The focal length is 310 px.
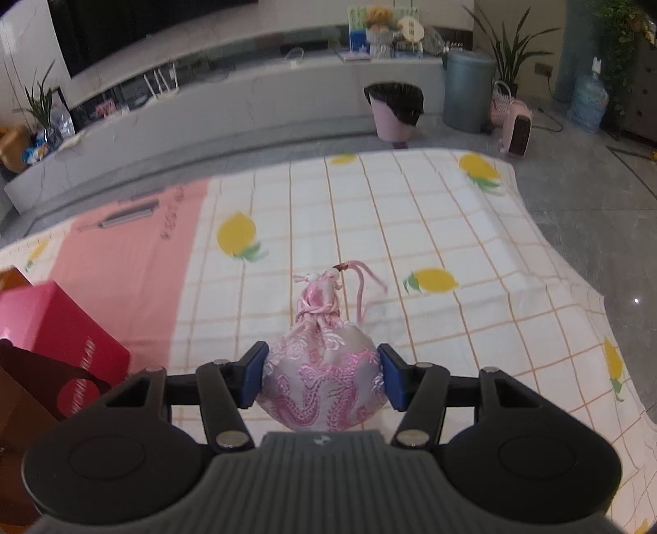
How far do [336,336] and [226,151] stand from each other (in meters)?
1.468

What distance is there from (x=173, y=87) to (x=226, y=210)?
1556 mm

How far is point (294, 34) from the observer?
50.61 inches

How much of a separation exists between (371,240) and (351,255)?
2.8 centimetres

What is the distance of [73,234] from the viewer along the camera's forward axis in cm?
38.2

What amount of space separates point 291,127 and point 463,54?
948mm

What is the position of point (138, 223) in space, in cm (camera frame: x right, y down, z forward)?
(-25.6, -7.4, 36.6)

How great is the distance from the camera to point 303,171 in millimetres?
383

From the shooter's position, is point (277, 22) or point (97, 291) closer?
point (97, 291)

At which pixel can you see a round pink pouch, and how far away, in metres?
(322,386), 0.107 metres

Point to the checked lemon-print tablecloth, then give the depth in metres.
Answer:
(411,230), 0.304 metres

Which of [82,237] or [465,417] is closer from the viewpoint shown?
[465,417]

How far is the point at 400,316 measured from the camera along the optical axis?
24.6cm

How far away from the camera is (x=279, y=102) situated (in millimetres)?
1348

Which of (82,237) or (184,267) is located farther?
(82,237)

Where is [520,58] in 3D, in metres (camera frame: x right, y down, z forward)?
(1.127, -1.248, 1.151)

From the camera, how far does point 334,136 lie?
1.310 meters

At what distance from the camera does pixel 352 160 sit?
39.1 cm

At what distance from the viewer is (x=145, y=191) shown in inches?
49.29
